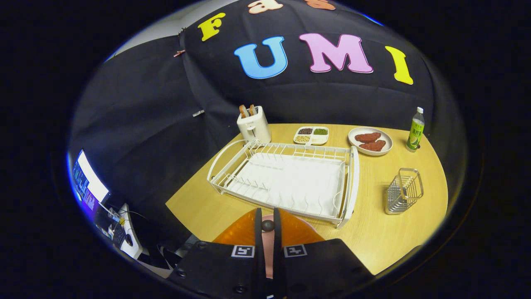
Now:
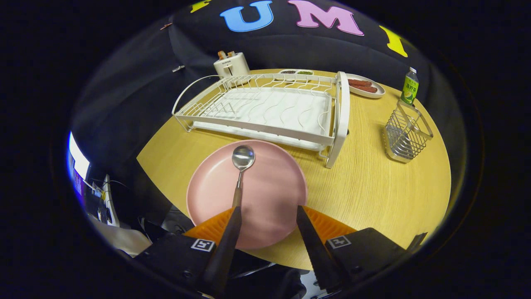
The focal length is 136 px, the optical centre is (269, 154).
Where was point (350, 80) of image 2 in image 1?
[361, 139]
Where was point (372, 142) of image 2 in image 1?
[375, 204]
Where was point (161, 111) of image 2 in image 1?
[183, 157]
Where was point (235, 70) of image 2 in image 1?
[258, 133]
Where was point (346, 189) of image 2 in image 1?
[349, 244]
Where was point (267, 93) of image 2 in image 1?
[290, 162]
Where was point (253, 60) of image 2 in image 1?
[270, 109]
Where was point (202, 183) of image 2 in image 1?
hidden
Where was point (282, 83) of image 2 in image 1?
[301, 145]
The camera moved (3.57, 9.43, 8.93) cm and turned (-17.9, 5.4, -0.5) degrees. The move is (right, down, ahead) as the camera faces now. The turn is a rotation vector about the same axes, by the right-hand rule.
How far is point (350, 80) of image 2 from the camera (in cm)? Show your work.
In image 1: (361, 139)
Lens distortion: too large to triangulate
Estimated depth ≈ 38.7 cm
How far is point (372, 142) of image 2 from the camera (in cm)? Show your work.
In image 1: (375, 204)
Lens distortion: too large to triangulate
Estimated depth ≈ 22.5 cm
